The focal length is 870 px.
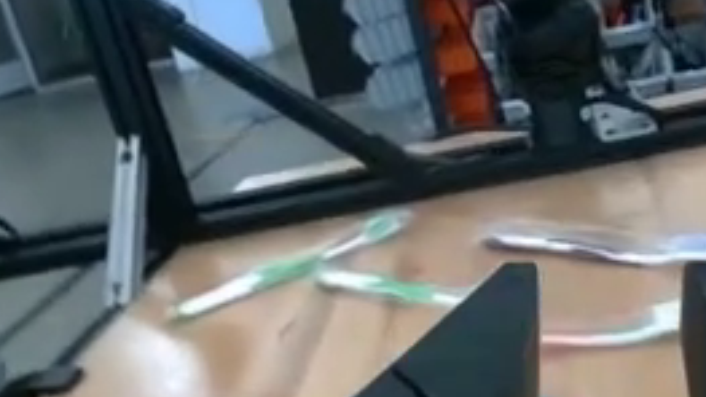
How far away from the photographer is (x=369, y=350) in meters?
0.534

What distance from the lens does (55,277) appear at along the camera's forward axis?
846mm

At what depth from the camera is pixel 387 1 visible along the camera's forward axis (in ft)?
8.911

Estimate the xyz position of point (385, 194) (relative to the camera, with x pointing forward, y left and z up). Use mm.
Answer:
(774, -32, 4)

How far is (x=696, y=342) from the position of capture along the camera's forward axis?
0.093 meters

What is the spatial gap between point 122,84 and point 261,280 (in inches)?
8.80

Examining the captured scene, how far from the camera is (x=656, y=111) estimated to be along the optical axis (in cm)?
72.4

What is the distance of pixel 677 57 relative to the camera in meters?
2.188

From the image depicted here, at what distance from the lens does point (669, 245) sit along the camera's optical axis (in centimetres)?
54.6

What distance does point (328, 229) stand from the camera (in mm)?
764

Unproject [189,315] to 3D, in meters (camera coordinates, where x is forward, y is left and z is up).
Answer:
(0.664, 0.112, -0.083)

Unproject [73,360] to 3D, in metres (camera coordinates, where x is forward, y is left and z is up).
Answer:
(0.647, 0.185, -0.110)

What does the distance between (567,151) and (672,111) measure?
0.116 m

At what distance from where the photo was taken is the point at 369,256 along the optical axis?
68.0 centimetres

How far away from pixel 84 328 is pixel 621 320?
41.0cm

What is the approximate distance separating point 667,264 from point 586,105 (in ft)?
0.791
